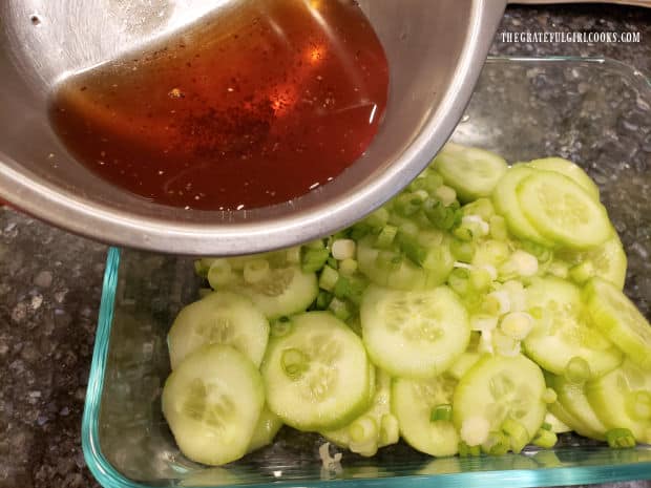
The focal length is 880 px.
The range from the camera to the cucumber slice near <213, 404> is 34 cm.
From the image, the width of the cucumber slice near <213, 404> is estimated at 4 cm.
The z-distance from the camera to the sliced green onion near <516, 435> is 36 cm.
